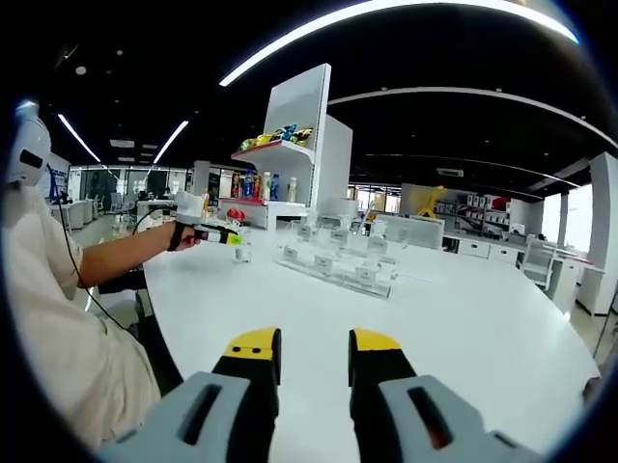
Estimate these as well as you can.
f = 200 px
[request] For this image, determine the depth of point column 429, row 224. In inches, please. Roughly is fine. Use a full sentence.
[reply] The range from the camera to point column 429, row 224 is 44 inches.
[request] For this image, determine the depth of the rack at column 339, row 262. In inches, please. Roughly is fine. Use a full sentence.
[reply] The range from the camera to the rack at column 339, row 262 is 19 inches.
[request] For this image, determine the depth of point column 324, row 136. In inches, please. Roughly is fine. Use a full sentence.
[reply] The range from the camera to point column 324, row 136 is 125 inches.
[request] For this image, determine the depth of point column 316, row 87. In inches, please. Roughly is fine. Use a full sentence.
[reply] The range from the camera to point column 316, row 87 is 50 inches.
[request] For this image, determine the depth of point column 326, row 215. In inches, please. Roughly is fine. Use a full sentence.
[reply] The range from the camera to point column 326, row 215 is 125 inches.
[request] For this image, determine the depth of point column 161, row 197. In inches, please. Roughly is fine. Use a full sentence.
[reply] The range from the camera to point column 161, row 197 is 206 inches.
